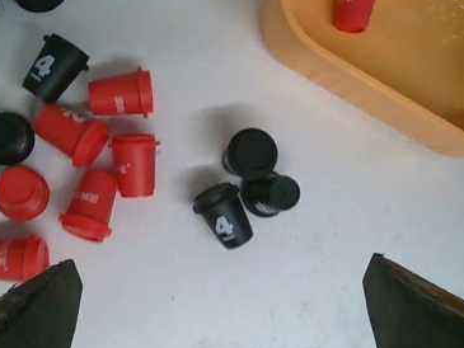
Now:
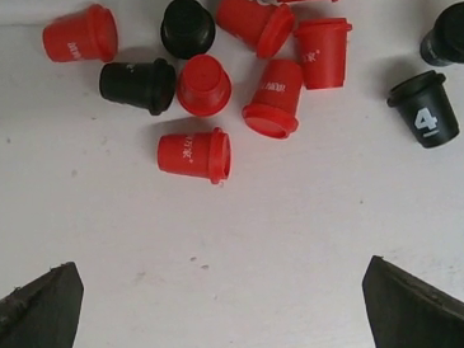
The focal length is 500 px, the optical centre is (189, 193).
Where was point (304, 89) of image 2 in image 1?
[118, 197]
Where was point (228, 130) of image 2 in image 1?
[45, 235]
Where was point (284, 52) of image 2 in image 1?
[100, 161]
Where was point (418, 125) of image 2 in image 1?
[218, 230]
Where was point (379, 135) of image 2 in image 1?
[187, 236]
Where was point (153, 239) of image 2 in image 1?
out of view
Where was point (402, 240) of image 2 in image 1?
[209, 331]
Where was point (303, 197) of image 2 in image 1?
[119, 295]
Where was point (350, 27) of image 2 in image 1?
[158, 143]
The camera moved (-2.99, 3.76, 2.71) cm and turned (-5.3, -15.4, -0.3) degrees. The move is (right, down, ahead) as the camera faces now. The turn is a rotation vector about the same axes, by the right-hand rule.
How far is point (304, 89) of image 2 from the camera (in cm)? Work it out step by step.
In image 1: (118, 197)
Lens distortion: small
With the camera's turn undone = (118, 197) rotated by (5.3, 15.4, 0.3) degrees = (253, 150)
Shift in y = 150 - 89 = 61 px
Pixels from centre = 150 - 193 = -43 px
Depth = (focal length * move down - pixels from centre * move ahead) / shift = (500 * 3.76 - (-43) * 2.71) / 61 = (1880 - (-116.53)) / 61 = 1996.53 / 61 = 32.7 cm
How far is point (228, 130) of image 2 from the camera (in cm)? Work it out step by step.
In image 1: (45, 235)
Lens distortion: small
With the camera's turn undone = (45, 235) rotated by (5.3, 15.4, 0.3) degrees = (183, 187)
Shift in y = 187 - 130 = 57 px
Pixels from centre = 187 - 193 = -6 px
Depth = (focal length * move down - pixels from centre * move ahead) / shift = (500 * 3.76 - (-6) * 2.71) / 57 = (1880 - (-16.26)) / 57 = 1896.26 / 57 = 33.3 cm
